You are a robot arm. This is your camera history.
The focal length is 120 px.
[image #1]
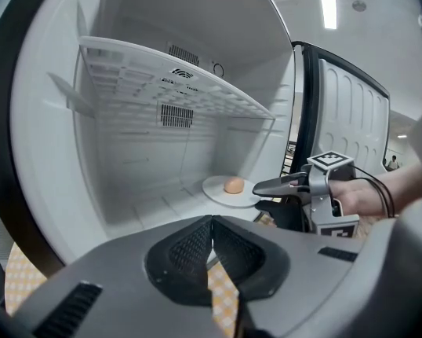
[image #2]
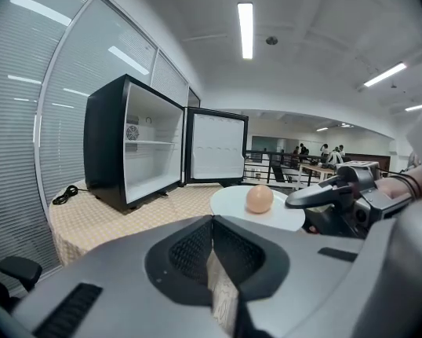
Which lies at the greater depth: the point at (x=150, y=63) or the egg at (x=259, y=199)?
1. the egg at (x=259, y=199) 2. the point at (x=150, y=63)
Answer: 2
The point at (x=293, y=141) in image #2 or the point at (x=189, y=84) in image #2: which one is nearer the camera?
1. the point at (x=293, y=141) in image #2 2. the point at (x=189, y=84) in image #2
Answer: 2
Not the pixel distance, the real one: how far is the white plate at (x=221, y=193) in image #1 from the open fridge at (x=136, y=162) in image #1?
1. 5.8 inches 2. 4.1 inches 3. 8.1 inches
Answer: 3
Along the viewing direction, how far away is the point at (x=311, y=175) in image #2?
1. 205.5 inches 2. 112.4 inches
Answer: 2
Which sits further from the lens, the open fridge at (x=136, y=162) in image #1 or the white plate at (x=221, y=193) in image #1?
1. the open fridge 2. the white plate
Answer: 2
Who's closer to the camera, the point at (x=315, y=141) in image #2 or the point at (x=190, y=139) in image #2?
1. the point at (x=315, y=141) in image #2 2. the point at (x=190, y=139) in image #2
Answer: 2
